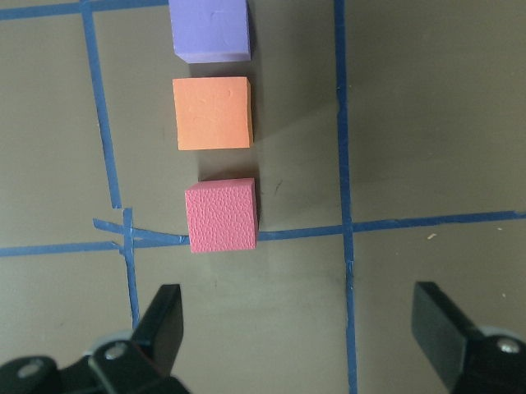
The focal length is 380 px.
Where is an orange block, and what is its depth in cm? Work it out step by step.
Position in the image: (212, 106)
Edge pixels: (176, 115), (250, 111)
Size in the image = sqrt((250 - 176)**2 + (115 - 111)**2) = 74 px
Real size ~ 6.2 cm
Distance from the camera = focal length * real size / size in the image = 380 * 6.2 / 74 = 31.8 cm
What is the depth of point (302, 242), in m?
0.408
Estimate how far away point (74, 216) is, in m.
0.403
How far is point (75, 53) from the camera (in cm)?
36.9
